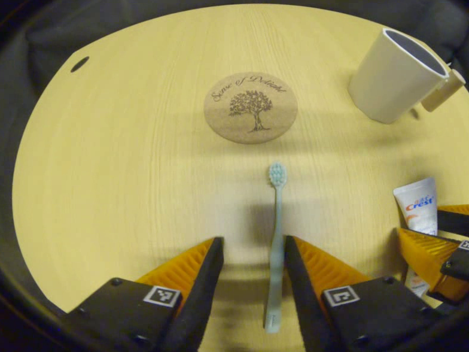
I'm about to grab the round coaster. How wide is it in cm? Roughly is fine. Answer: I'd estimate 9 cm.
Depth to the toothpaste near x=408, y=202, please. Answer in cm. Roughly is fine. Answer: Looks like 14 cm.
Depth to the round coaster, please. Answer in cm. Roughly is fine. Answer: It's about 18 cm away.
